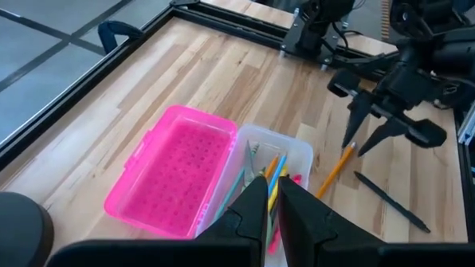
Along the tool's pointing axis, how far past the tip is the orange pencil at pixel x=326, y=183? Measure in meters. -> approximately 0.306m
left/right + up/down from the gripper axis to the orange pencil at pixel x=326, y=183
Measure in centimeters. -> 12.0cm right, then 16.2cm down
